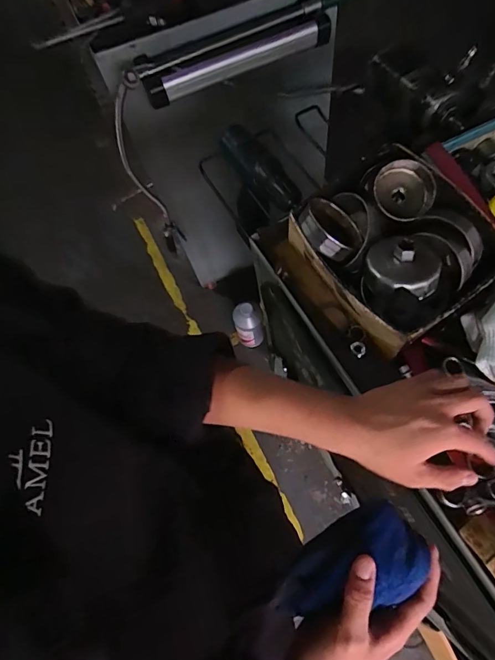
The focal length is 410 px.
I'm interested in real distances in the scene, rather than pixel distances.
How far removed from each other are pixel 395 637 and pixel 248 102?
0.83 m

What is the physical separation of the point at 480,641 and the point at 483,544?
0.16 m

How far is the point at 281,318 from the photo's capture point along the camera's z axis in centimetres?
55.9

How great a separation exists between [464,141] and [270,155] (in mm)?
266

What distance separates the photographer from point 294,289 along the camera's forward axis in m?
0.52

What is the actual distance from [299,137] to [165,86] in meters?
0.32

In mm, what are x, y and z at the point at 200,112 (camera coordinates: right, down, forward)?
(-86, -407, 778)

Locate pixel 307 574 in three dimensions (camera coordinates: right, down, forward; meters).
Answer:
(0.053, 0.210, 0.353)

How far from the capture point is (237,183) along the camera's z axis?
0.66m

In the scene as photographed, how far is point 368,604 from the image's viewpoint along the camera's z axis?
12.41 inches

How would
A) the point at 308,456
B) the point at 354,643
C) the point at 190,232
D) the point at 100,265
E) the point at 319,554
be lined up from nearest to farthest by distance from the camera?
1. the point at 354,643
2. the point at 319,554
3. the point at 190,232
4. the point at 308,456
5. the point at 100,265

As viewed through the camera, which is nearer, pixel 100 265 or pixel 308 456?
pixel 308 456

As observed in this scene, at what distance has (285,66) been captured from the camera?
751 millimetres

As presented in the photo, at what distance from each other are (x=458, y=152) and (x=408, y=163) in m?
0.14

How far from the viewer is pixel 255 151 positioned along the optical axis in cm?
62.0

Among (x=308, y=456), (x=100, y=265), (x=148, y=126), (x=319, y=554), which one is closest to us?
(x=319, y=554)

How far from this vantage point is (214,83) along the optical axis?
0.73 metres

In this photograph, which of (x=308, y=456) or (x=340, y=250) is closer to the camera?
(x=340, y=250)

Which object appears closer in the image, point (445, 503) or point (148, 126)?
point (445, 503)

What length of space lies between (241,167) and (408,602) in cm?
58.6

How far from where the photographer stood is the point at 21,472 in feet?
0.70

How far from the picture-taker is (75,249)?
1684mm

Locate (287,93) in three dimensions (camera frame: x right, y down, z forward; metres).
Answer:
(0.081, -0.464, 0.805)
